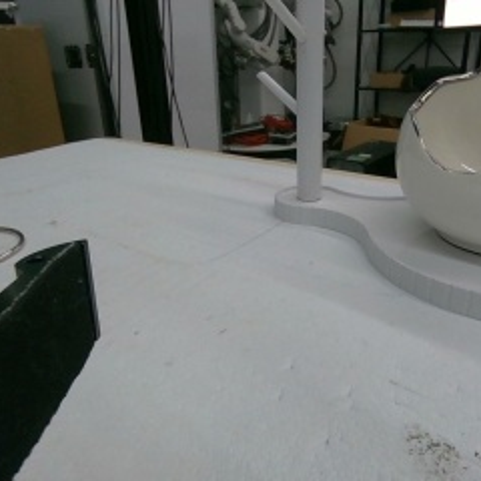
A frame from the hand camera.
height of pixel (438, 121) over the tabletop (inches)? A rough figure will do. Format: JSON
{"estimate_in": 3}
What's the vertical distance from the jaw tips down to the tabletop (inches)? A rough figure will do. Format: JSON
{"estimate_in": 3}
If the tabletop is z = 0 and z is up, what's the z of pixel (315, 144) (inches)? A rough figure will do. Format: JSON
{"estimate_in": 2}
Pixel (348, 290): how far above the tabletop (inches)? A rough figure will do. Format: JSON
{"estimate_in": 0}
